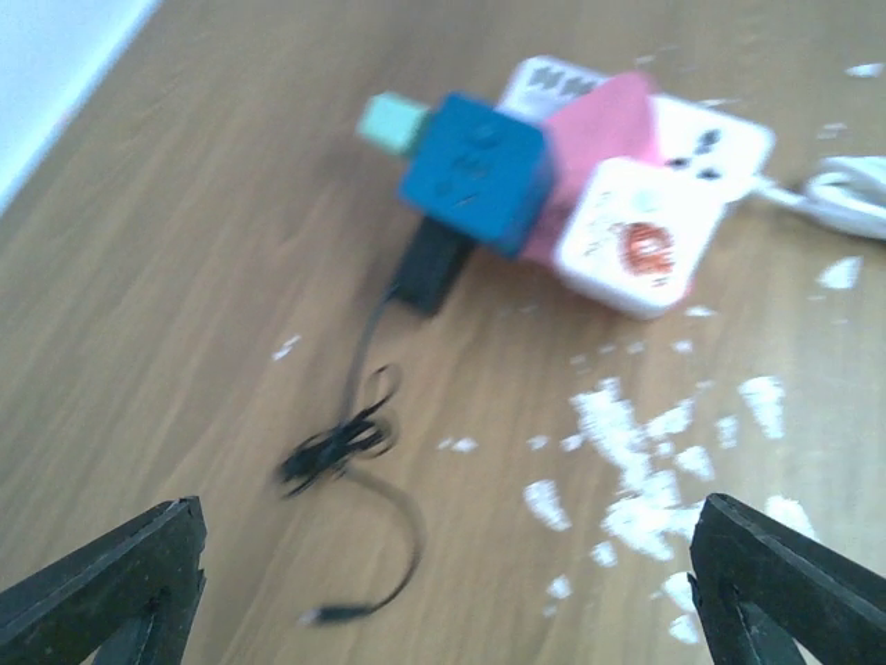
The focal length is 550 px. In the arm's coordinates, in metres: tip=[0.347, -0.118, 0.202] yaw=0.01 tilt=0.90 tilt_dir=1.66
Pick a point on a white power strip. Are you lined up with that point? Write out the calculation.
White power strip: at (845, 197)
Going straight down, the gripper lands at: (487, 573)
Offset right in the image ≈ 0.218 m
Offset up in the image ≈ 0.194 m
Image right, in the arm's axes = (cos(yaw), sin(yaw)) = (cos(0.01), sin(0.01)) = (1.000, 0.010)
Image up, in the arm's axes = (-sin(yaw), cos(yaw)) = (-0.010, 1.000)
Move = offset right × image right + offset up × image up = 0.218 × (1.000, 0.010) + 0.194 × (-0.010, 1.000) = (0.216, 0.196) m
Goal = tip + move = (0.347, -0.118) + (0.216, 0.196) = (0.563, 0.078) m
Length of the move = √(0.216² + 0.196²) = 0.292 m
Lined up (within 0.02 m)? 0.292 ≥ 0.02, so no
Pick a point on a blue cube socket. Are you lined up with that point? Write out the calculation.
Blue cube socket: at (481, 176)
Going straight down, the gripper lands at: (487, 573)
Offset right in the image ≈ 0.010 m
Offset up in the image ≈ 0.172 m
Image right, in the arm's axes = (cos(yaw), sin(yaw)) = (cos(0.01), sin(0.01)) = (1.000, 0.010)
Image up, in the arm's axes = (-sin(yaw), cos(yaw)) = (-0.010, 1.000)
Move = offset right × image right + offset up × image up = 0.010 × (1.000, 0.010) + 0.172 × (-0.010, 1.000) = (0.008, 0.172) m
Goal = tip + move = (0.347, -0.118) + (0.008, 0.172) = (0.355, 0.054) m
Length of the move = √(0.008² + 0.172²) = 0.172 m
Lined up (within 0.02 m)? 0.172 ≥ 0.02, so no
